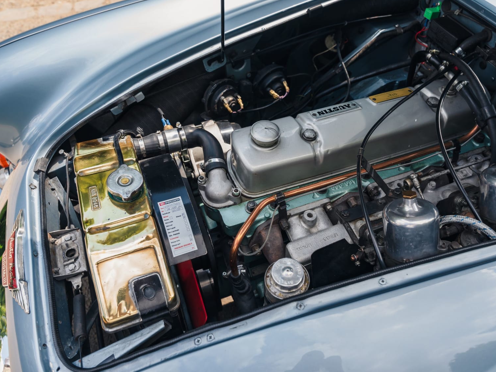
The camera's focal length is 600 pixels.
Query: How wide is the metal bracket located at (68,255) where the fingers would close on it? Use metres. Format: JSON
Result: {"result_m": 0.07}
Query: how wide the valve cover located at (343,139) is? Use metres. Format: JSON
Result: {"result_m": 0.16}
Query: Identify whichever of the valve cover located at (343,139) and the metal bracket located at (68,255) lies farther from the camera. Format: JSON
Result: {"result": "valve cover"}
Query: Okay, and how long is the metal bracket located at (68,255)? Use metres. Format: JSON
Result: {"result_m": 0.13}
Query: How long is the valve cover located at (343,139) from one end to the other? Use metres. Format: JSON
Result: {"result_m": 0.62}
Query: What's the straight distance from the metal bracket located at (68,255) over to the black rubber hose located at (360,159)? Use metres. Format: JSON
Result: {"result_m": 0.68}
